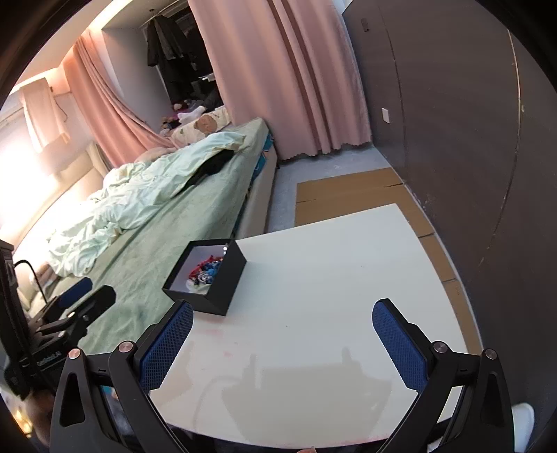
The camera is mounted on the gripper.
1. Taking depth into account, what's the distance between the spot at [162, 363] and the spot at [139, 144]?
It comes to 228.8 cm.
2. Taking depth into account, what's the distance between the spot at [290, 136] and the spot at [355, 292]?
It comes to 155.4 cm.
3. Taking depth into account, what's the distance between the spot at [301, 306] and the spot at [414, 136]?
It comes to 97.3 cm.
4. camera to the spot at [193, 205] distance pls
The spot at [193, 205] sits about 66.2 cm away.
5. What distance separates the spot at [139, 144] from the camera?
162.7 cm or so.
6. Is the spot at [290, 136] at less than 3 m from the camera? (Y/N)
Y
